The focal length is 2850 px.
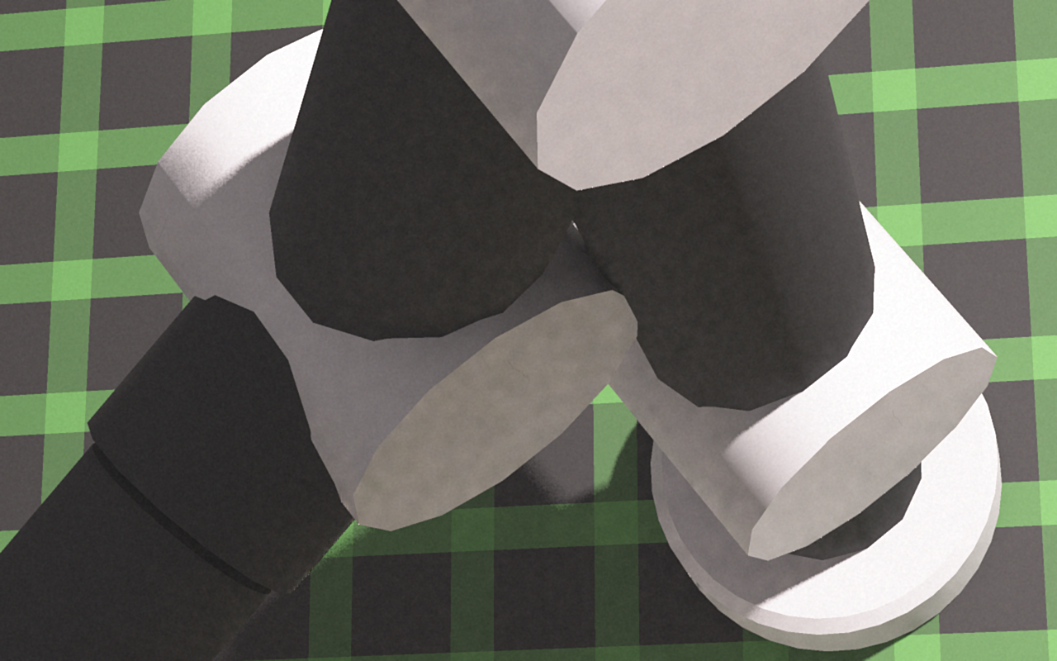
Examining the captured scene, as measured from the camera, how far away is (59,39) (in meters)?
0.98

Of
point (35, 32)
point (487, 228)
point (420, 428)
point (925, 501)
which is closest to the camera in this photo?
point (487, 228)

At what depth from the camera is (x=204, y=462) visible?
62.0 centimetres

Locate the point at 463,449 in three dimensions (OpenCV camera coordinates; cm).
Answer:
(-1.4, 2.7, 63.7)

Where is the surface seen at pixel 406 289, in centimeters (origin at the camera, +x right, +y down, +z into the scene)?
(-2.5, -0.8, 57.5)

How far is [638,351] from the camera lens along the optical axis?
70.2cm

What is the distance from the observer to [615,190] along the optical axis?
1.778 ft

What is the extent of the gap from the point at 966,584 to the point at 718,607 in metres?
0.07

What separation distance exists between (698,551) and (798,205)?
0.29 metres

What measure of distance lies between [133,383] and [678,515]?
10.09 inches

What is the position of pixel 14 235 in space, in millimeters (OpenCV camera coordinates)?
(-174, -32, 963)

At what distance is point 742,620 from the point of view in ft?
2.81

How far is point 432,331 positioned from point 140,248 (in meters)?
0.37

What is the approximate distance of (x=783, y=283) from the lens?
60.6cm

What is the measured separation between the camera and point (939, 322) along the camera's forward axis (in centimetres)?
69.0

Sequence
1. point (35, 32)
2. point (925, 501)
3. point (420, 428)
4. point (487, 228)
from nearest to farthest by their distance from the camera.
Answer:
point (487, 228) < point (420, 428) < point (925, 501) < point (35, 32)

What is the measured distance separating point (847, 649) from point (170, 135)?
0.950ft

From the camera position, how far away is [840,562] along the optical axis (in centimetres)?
83.8

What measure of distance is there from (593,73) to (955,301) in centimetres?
47.5

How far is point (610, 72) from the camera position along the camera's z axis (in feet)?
1.43

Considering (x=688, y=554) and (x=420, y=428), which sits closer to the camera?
(x=420, y=428)

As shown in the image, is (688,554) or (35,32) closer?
(688,554)
